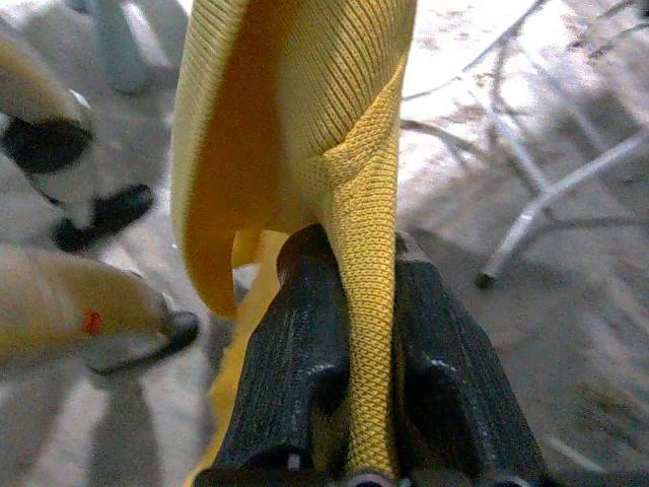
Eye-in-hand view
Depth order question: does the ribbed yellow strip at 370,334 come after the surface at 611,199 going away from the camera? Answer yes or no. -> No
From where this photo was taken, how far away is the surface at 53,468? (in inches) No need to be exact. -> Close to 26 in.
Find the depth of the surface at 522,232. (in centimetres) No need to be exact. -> It's about 83 cm away.
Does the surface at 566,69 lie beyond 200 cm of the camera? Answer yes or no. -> No
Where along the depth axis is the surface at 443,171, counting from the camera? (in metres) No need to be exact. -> It's about 0.92 m away.
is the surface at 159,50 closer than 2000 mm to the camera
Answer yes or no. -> Yes
